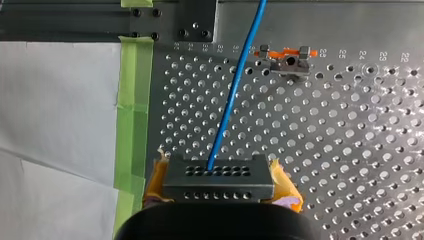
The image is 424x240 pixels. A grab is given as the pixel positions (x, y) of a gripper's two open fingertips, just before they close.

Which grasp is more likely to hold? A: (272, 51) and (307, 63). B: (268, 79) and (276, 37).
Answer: B

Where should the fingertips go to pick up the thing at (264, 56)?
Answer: [[287, 80], [290, 36]]

